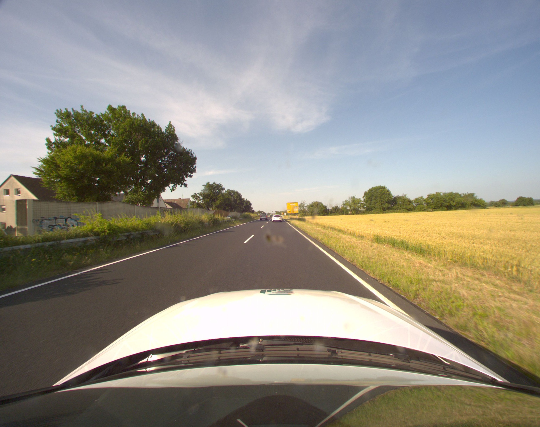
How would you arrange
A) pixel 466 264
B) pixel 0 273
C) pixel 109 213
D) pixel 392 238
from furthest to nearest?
pixel 109 213 > pixel 392 238 > pixel 466 264 > pixel 0 273

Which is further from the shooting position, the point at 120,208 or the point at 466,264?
the point at 120,208

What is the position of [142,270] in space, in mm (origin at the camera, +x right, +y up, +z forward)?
(-3679, -1605, 5646)

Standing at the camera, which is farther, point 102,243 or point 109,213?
point 109,213

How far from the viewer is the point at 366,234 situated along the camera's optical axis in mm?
16682

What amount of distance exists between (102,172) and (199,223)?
56.5 feet

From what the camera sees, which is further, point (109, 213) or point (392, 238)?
point (109, 213)

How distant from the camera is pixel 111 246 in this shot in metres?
8.36

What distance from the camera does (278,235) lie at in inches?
565

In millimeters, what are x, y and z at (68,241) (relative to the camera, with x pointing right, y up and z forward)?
(-7126, -1013, 7000)

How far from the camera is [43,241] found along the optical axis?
6.34 metres

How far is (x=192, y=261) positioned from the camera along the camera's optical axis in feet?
21.9

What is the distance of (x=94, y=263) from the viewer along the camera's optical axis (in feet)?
22.1

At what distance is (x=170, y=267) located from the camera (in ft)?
19.2

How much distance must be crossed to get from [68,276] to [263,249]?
6.00 m

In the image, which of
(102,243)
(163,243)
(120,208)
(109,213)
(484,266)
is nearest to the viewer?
(484,266)

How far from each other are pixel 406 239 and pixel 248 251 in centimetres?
938

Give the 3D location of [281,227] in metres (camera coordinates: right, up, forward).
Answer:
(0.86, -1.71, 23.20)

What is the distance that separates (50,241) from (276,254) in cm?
745

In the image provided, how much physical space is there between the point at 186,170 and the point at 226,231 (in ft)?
77.0

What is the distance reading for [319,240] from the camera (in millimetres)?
11455

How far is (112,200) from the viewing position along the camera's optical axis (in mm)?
27997

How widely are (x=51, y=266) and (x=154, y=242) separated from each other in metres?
4.94
